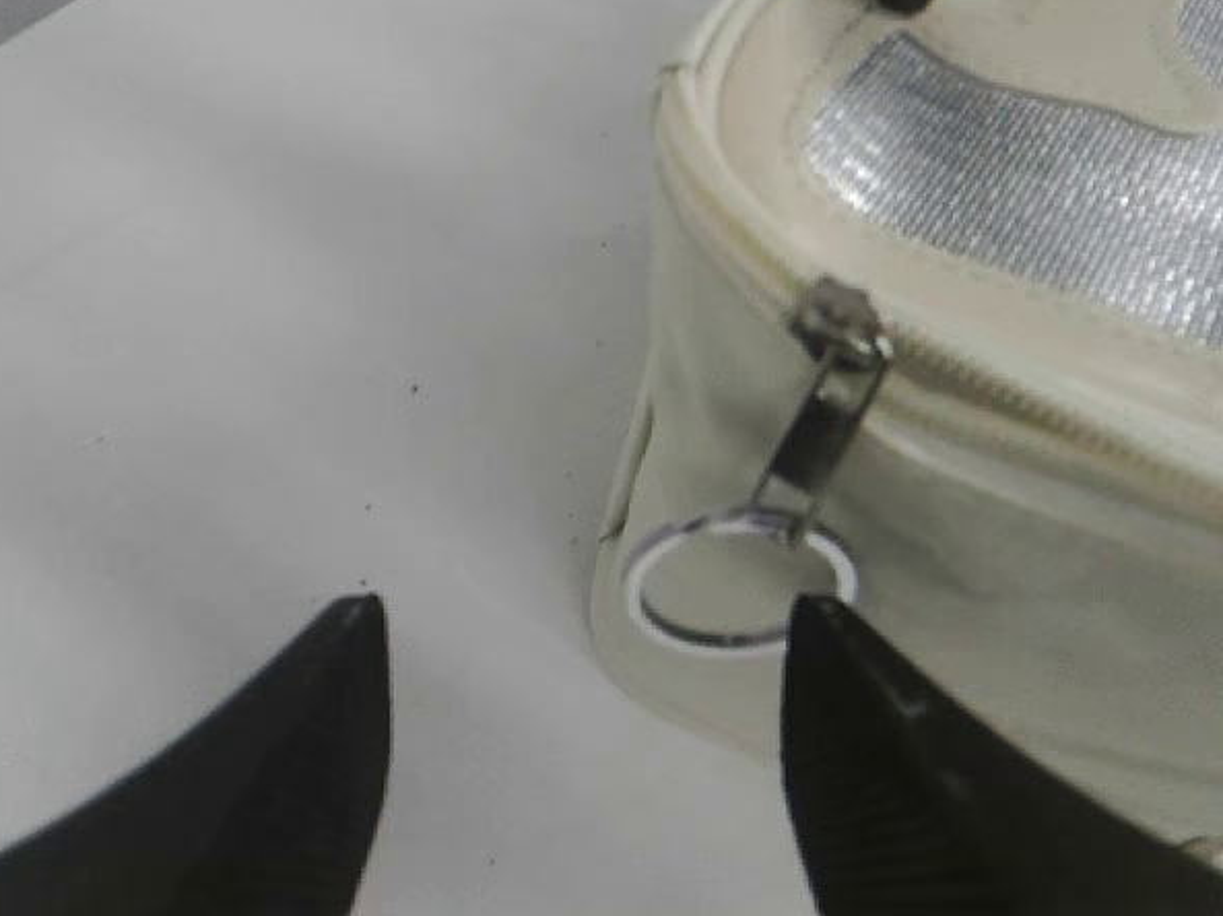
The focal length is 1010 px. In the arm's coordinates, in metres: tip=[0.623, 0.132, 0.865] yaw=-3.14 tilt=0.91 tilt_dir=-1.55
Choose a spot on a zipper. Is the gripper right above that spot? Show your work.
Zipper: at (976, 390)
Spot straight below the gripper: (584, 821)
Offset right in the picture ≈ 0.038 m
Offset up in the picture ≈ 0.020 m
Picture right, in the arm's axes = (cos(yaw), sin(yaw)) = (cos(-3.14), sin(-3.14)) = (-1.000, -0.002)
Picture up, in the arm's axes = (-sin(yaw), cos(yaw)) = (0.002, -1.000)
Move = offset right × picture right + offset up × picture up = 0.038 × (-1.000, -0.002) + 0.020 × (0.002, -1.000) = (-0.038, -0.020) m
New position = tip + move = (0.623, 0.132) + (-0.038, -0.020) = (0.585, 0.112) m
Distance to move = √((-0.038)² + (-0.020)²) = 0.043 m
Lined up (within 0.02 m)? 0.043 ≥ 0.02, so no
